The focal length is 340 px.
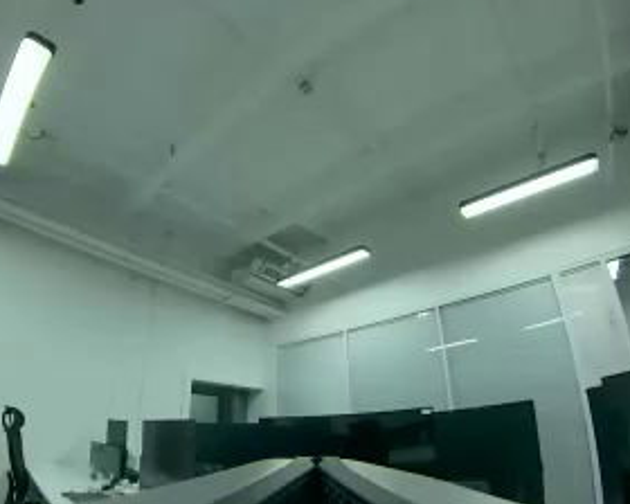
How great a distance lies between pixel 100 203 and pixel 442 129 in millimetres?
3445

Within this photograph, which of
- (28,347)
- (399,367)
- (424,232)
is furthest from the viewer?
(424,232)

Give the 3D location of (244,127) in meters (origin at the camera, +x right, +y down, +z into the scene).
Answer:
(-0.587, -1.045, 2.760)

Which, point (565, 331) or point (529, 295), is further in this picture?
point (529, 295)

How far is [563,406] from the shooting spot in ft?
7.187

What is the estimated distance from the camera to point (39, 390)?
7.717ft

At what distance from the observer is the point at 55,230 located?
2640 mm

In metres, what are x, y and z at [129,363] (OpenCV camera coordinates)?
(-1.918, 1.102, 3.111)

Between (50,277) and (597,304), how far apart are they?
4.947 meters

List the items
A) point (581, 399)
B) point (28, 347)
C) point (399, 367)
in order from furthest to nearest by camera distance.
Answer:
point (399, 367), point (28, 347), point (581, 399)

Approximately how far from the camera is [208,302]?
4156 millimetres

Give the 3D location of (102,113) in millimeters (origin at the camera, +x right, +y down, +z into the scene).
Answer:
(-1682, -1136, 2411)

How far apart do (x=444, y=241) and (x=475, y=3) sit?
2.262 m

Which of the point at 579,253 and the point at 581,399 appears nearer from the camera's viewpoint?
the point at 581,399

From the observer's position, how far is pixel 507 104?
95.76 inches

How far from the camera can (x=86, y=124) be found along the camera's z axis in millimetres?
2467

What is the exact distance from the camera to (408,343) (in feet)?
10.940

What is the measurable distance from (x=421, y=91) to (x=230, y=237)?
2.665 m

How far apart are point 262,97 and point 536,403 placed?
10.699 ft

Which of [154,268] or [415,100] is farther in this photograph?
[154,268]

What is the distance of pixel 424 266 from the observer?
3.554 meters

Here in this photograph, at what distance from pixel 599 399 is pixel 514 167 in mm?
3050

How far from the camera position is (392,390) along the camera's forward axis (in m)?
3.228
